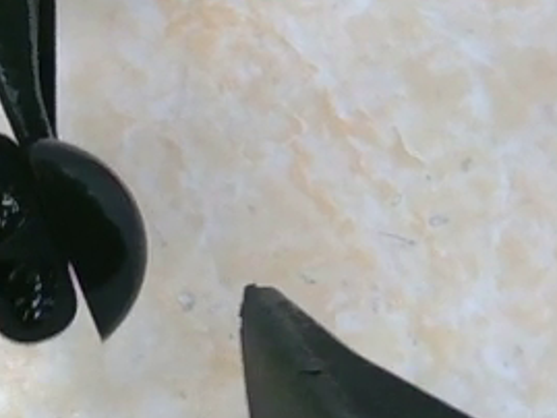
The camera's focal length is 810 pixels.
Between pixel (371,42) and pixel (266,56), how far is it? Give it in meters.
0.063 m
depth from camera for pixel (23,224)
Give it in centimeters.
17.3 cm
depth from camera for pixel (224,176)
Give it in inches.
17.5 in
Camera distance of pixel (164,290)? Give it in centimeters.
42.3 cm
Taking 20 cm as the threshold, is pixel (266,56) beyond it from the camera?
Yes
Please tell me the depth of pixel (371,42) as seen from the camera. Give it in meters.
0.484 m
